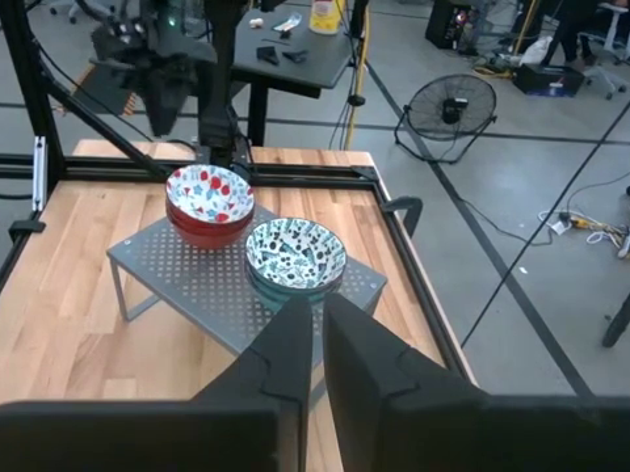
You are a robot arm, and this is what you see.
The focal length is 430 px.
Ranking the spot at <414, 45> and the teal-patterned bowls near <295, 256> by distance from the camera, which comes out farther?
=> the spot at <414, 45>
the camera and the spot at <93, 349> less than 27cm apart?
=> no
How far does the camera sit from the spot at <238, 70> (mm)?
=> 1153mm
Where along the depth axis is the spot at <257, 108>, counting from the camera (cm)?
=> 132.4cm
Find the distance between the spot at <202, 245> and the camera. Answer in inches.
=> 22.0in
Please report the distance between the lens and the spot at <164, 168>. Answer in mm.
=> 917mm
